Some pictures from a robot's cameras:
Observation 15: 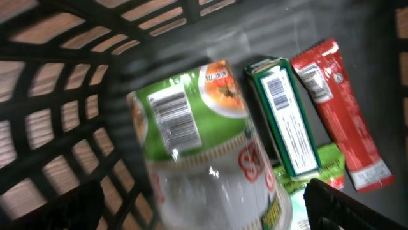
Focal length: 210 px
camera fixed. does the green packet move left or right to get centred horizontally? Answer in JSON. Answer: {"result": "left"}
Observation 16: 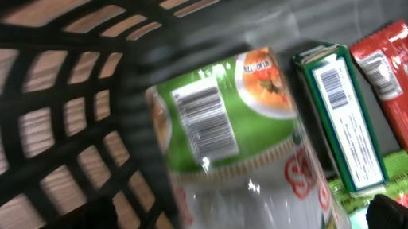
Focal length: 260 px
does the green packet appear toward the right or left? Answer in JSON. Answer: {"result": "right"}
